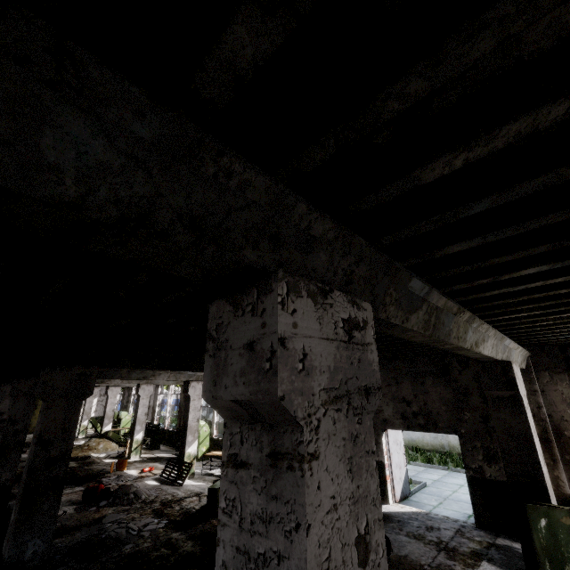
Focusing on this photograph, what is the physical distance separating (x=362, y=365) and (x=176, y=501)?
11309 millimetres

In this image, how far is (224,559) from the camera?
1.24 metres

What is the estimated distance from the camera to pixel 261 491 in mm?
1189

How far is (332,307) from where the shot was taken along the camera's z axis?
58.2 inches

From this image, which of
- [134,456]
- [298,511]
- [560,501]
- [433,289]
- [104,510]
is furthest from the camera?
[134,456]

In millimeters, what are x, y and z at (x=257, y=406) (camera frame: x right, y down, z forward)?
(-113, 507, 1188)

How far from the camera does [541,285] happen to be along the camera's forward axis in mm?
3408

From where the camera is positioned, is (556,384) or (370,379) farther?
(556,384)

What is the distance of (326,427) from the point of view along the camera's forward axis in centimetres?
121

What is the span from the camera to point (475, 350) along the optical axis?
402 cm

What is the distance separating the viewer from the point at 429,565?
598 cm

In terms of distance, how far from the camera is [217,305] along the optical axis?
5.01 feet

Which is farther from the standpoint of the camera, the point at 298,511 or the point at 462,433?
the point at 462,433

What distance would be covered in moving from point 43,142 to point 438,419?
35.0ft

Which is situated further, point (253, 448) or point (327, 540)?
point (253, 448)

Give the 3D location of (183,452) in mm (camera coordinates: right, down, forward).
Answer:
(-4348, 7221, 12258)

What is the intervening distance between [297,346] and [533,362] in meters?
9.32

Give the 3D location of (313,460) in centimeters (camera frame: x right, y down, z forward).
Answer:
(11, 68, 111)

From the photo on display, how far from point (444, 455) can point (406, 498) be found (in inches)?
307

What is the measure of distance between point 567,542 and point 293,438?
5.78m

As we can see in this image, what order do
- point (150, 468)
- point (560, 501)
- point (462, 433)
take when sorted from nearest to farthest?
point (560, 501) < point (462, 433) < point (150, 468)

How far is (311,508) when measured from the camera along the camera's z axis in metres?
1.04

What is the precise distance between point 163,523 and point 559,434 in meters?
10.6
